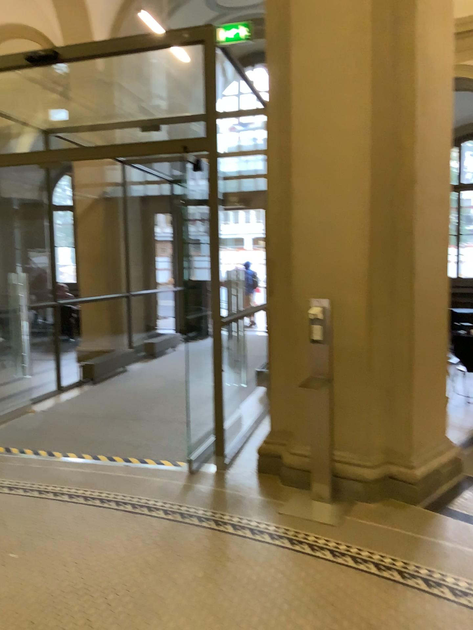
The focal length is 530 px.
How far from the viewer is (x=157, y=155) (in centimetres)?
404

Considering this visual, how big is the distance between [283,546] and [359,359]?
4.24 feet

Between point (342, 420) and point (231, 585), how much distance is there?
1.41m

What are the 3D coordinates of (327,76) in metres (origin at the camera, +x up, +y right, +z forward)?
(1.55, 0.59, 3.44)

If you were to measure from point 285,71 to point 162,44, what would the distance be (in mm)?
980

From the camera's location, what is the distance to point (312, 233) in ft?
11.8

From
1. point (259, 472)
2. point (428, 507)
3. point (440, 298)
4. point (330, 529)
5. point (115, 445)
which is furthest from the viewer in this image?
point (115, 445)

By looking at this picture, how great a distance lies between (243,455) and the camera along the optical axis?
4246 millimetres

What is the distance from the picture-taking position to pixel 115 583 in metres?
2.60

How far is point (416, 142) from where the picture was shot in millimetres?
3346

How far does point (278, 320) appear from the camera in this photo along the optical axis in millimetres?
3904

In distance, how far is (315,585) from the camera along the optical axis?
2561 millimetres

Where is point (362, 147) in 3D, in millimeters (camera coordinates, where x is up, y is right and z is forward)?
(1067, 803, 3383)

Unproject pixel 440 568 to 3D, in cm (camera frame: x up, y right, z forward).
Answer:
(-131, 104, 269)

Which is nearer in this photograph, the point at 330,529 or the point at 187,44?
the point at 330,529

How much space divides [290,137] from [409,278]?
1.25m

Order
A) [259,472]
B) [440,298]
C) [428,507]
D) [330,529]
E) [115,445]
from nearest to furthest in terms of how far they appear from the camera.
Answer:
1. [330,529]
2. [428,507]
3. [440,298]
4. [259,472]
5. [115,445]

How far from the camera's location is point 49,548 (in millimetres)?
2943

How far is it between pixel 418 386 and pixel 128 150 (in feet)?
8.96

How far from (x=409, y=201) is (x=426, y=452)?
66.7 inches

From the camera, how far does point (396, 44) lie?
132 inches

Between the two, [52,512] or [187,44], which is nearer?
[52,512]

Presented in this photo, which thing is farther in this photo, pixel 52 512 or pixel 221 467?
pixel 221 467
